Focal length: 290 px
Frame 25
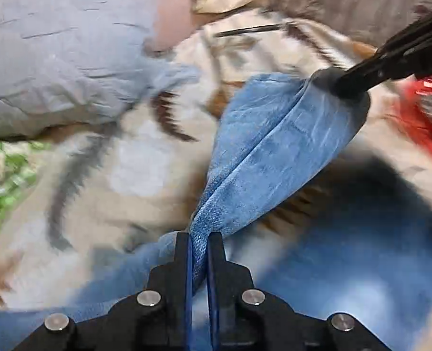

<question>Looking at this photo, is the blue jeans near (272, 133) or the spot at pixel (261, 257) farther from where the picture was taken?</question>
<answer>spot at pixel (261, 257)</answer>
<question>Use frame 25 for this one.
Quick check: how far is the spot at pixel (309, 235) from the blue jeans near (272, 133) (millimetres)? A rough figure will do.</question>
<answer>148</answer>
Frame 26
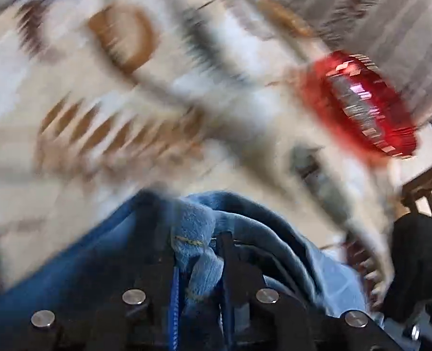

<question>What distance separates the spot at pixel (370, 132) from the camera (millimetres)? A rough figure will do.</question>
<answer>411</answer>
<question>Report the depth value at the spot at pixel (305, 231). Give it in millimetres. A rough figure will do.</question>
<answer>270</answer>
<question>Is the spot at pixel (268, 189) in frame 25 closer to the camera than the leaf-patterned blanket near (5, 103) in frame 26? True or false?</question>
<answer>True.</answer>
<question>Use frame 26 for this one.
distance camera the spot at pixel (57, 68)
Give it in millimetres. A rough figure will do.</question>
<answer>250</answer>
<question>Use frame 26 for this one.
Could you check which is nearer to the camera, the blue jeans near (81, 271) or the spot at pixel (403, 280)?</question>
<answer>blue jeans near (81, 271)</answer>
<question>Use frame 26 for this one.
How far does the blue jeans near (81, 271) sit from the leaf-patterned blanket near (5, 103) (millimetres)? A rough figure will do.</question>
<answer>171</answer>
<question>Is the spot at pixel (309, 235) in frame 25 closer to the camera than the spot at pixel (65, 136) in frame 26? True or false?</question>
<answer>False.</answer>
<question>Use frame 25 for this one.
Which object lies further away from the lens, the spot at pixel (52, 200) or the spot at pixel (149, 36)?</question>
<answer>spot at pixel (149, 36)</answer>
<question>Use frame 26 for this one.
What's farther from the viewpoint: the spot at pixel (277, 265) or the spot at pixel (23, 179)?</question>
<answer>spot at pixel (23, 179)</answer>
